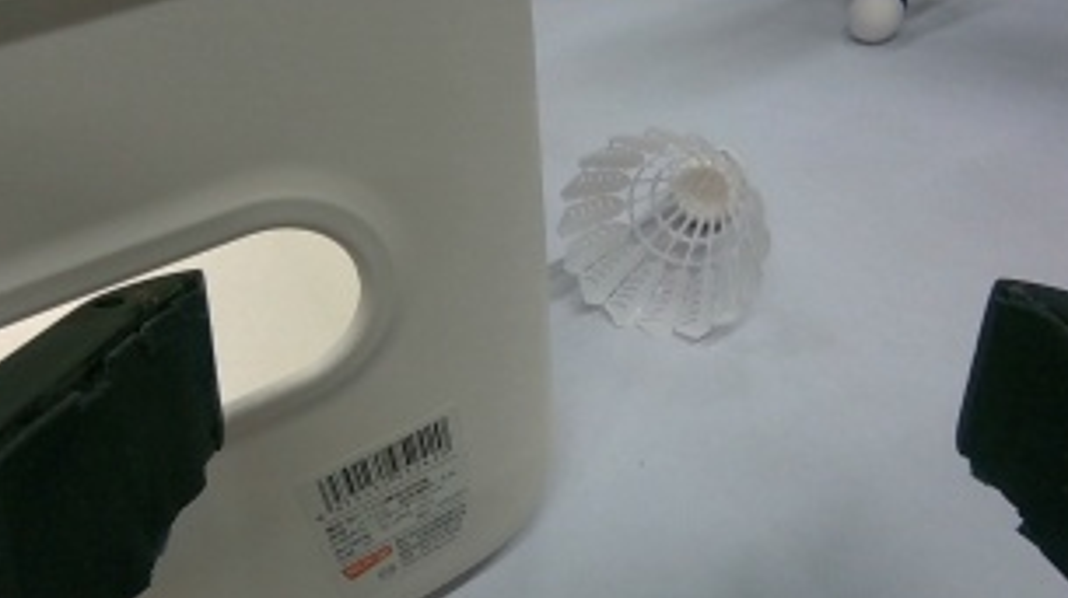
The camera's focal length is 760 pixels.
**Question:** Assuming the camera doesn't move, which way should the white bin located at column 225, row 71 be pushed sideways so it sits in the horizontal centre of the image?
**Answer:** Right

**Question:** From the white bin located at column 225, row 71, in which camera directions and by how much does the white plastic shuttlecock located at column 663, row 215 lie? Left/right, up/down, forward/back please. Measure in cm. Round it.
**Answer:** 8 centimeters right; 0 centimeters down; 19 centimeters forward

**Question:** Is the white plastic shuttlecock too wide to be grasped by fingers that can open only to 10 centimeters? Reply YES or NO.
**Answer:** NO

